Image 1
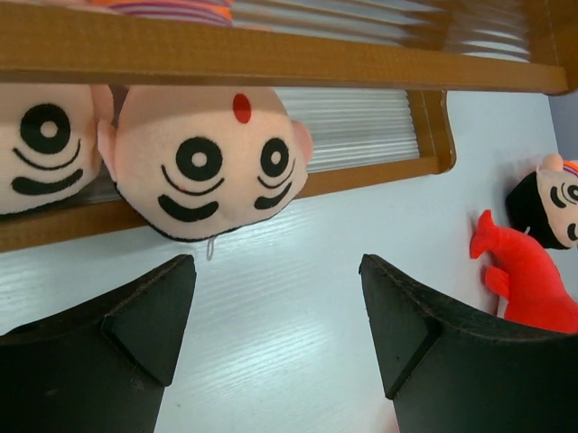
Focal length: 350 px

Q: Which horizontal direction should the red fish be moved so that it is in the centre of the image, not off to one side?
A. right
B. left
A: B
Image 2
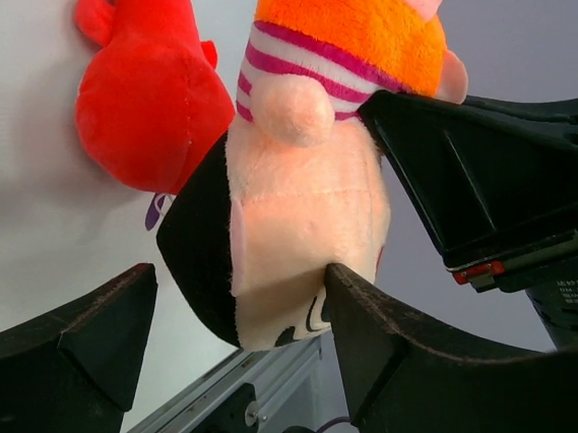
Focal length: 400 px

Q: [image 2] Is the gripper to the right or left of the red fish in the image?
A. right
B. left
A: A
